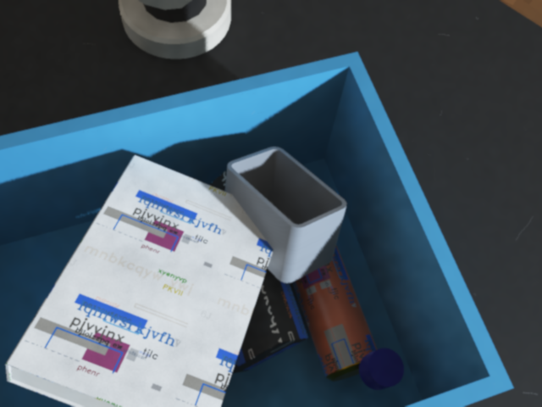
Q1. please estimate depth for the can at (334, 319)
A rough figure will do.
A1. approximately 56cm

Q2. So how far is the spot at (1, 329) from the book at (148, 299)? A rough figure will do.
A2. approximately 22cm

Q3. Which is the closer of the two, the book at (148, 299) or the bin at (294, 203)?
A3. the book

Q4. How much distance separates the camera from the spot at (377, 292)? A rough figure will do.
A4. approximately 63cm

